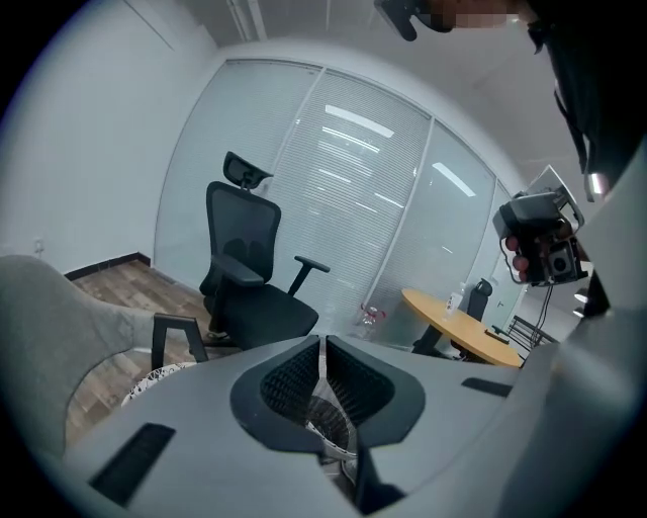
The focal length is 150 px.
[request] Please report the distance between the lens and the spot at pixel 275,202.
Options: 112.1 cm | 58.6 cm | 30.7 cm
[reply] 112.1 cm
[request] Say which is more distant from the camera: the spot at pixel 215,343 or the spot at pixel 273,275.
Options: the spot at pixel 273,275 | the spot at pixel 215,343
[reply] the spot at pixel 273,275
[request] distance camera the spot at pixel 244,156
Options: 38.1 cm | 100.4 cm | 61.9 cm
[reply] 100.4 cm
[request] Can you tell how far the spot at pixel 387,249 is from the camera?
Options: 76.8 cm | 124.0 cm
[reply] 124.0 cm
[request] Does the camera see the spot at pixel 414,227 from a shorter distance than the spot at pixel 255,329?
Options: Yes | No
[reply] No
